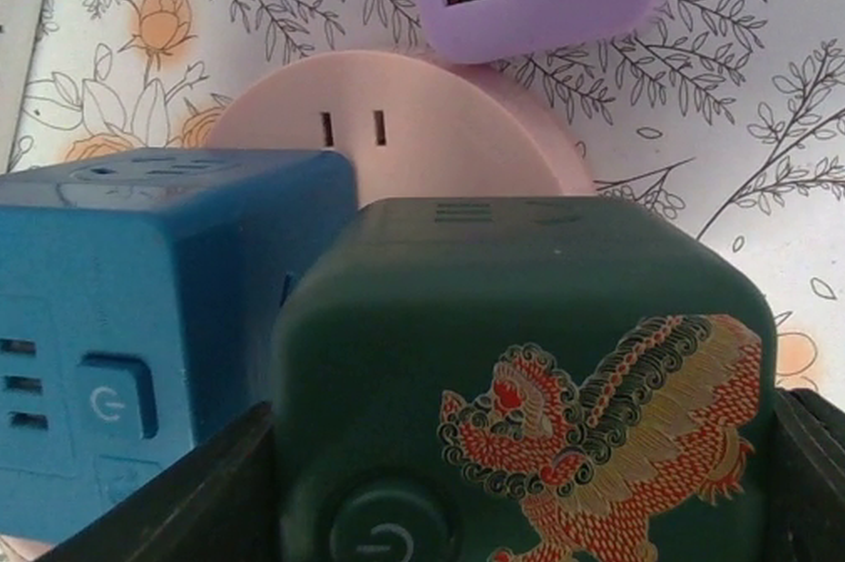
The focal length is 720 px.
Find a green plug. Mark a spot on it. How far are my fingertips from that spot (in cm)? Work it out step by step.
Where the fingertips would meet: pixel (536, 439), depth ≈ 9.5 cm
Green plug: pixel (526, 343), depth ≈ 7.6 cm
Ahead = object depth - fingertip depth = 7.6 - 9.5 = -1.9 cm
Right of the fingertips ≈ -0.1 cm
Down from the fingertips ≈ -1.7 cm
Straight-line distance = sqrt(ahead^2 + right^2 + down^2) = sqrt((-1.9)^2 + (-0.1)^2 + (-1.7)^2) = 2.6 cm
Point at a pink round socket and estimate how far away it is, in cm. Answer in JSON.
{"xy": [442, 131], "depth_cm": 15.1}
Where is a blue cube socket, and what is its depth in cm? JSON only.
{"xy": [87, 278], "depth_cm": 10.6}
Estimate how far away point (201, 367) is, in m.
0.11
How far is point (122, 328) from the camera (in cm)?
10.6
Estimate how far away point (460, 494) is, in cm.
7.7
